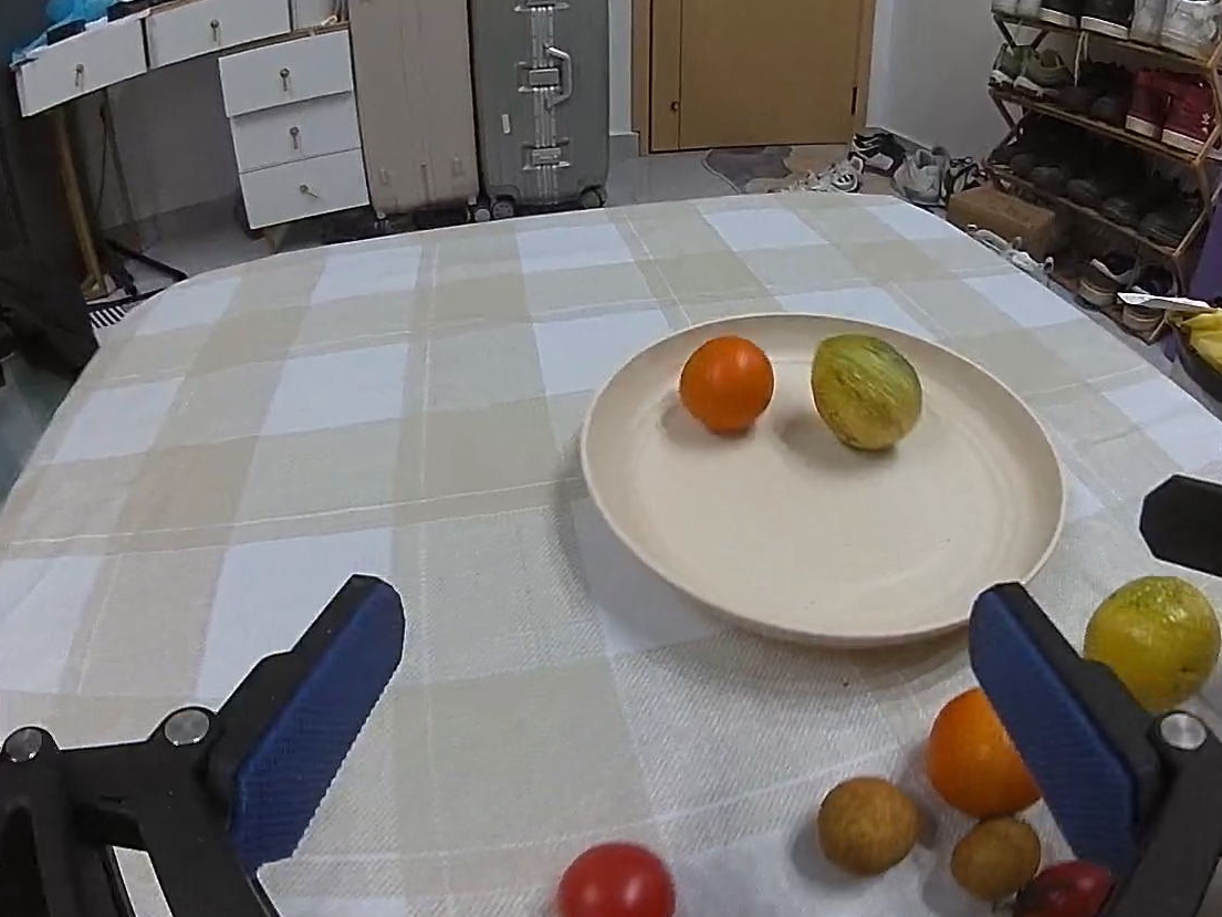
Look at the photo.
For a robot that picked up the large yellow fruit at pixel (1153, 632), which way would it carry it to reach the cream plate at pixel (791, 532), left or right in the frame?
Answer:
Left.
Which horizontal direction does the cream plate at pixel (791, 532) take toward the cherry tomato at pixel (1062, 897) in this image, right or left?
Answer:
Right.
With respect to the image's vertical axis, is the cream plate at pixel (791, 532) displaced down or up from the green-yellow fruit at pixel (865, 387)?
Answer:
Down.
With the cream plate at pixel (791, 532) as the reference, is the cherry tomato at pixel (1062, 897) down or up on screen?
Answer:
Down.
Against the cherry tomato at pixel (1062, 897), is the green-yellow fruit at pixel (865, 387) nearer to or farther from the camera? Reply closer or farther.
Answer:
Farther.
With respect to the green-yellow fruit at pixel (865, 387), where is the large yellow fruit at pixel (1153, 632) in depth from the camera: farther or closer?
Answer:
Closer.
